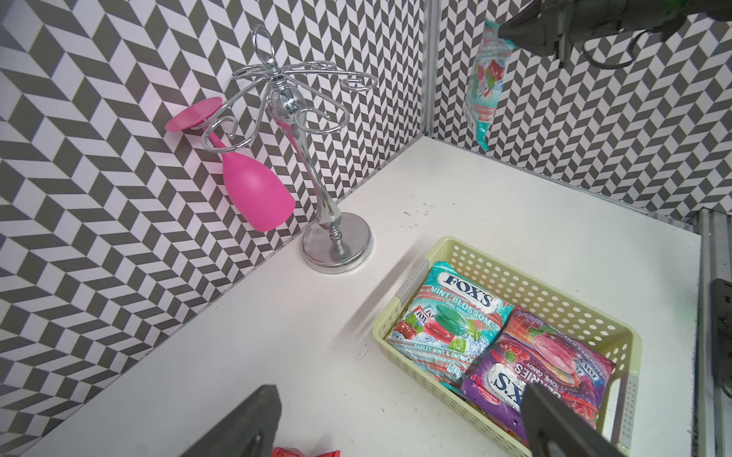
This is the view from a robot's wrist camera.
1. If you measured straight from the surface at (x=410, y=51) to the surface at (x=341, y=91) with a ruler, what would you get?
9.6 in
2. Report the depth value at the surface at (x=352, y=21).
19.1 in
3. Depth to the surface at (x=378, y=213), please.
23.5 in
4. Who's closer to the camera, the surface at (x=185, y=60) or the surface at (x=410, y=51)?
the surface at (x=185, y=60)
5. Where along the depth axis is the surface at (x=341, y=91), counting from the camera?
20.9 in
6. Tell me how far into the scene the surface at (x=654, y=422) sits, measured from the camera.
13.3 in
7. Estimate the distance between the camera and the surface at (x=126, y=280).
14.6 in
